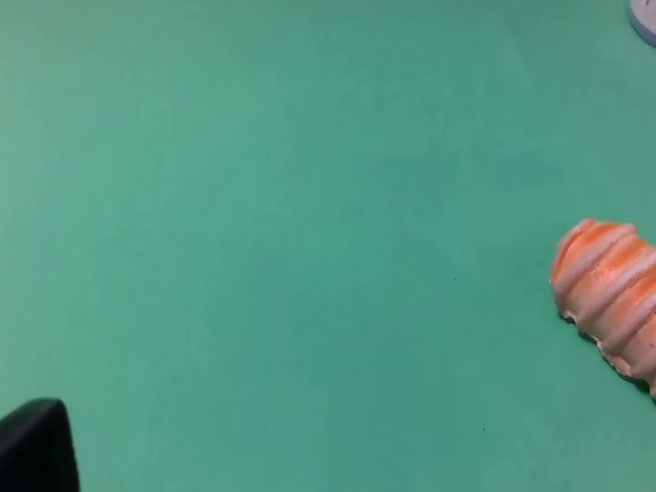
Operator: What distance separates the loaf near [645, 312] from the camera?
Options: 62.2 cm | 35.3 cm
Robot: 35.3 cm
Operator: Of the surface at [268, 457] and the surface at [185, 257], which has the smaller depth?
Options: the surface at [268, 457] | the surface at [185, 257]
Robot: the surface at [268, 457]
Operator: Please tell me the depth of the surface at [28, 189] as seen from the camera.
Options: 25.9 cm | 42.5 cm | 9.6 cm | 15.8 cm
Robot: 42.5 cm
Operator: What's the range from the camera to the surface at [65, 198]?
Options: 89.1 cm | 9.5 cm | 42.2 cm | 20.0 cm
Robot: 42.2 cm
